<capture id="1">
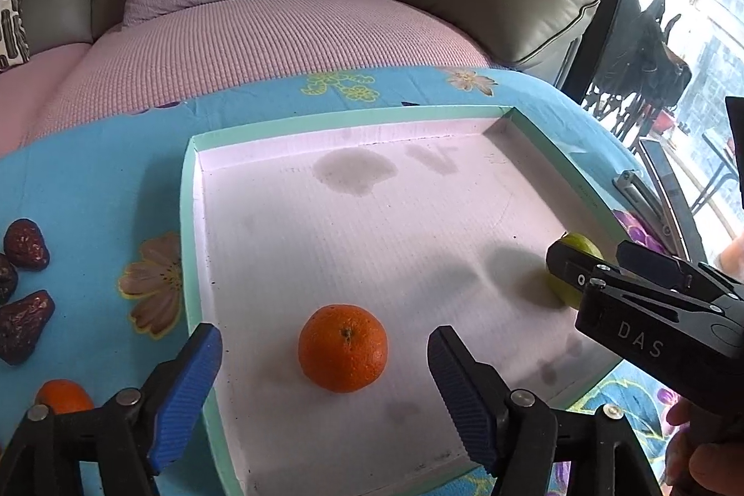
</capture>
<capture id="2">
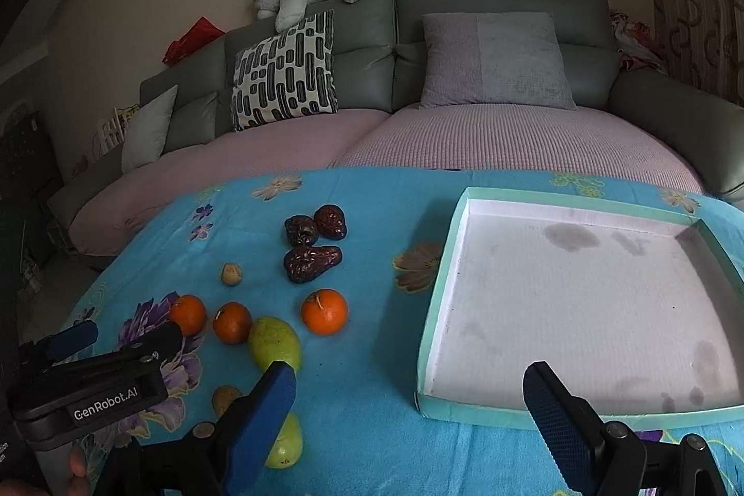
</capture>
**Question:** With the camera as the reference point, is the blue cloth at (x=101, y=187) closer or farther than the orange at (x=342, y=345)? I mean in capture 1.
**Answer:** farther

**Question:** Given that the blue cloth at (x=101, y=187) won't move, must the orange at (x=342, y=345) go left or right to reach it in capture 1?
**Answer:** left

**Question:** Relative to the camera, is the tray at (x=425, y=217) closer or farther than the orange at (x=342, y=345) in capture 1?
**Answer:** farther

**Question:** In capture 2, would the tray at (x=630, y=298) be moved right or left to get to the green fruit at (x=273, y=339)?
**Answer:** left

